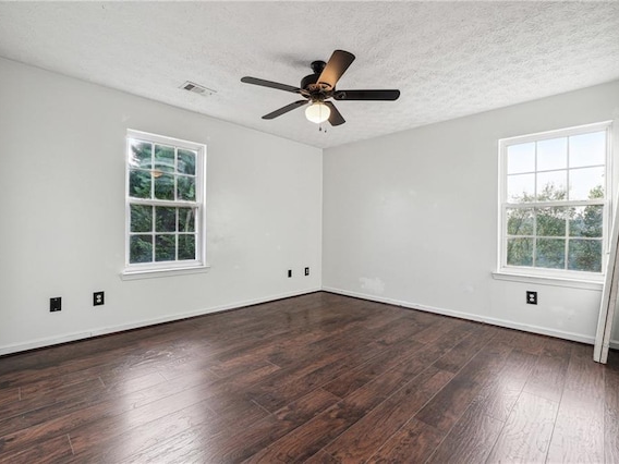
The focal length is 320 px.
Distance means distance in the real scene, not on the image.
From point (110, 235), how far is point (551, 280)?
446 cm

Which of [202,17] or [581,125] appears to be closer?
[202,17]

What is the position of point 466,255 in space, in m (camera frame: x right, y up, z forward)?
(1.88, -0.28, 3.87)

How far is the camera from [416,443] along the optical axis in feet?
5.35

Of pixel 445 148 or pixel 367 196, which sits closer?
pixel 445 148

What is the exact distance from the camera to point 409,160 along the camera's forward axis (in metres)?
4.35

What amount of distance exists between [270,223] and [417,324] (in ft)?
7.76

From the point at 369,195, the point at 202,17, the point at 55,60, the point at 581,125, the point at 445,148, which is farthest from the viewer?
the point at 369,195

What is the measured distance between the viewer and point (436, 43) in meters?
2.34

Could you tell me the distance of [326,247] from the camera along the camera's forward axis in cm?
536

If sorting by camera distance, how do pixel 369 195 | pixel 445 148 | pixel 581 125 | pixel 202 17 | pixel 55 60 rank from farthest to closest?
pixel 369 195, pixel 445 148, pixel 581 125, pixel 55 60, pixel 202 17

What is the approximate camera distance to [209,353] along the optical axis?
2700 millimetres

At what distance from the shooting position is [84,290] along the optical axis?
292cm

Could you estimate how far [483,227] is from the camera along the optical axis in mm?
3746

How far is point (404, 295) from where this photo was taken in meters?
4.39

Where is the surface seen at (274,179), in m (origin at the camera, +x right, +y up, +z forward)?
(-0.53, 0.78, 4.67)

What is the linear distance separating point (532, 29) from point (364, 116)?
1.80 metres

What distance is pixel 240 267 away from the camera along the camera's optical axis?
427 cm

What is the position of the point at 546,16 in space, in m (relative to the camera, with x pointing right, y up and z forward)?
(1.51, 1.37, 2.09)

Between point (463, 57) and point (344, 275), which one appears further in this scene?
point (344, 275)

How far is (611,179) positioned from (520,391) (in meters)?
2.26

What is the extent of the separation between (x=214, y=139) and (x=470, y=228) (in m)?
3.30

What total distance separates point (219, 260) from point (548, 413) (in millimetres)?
3400
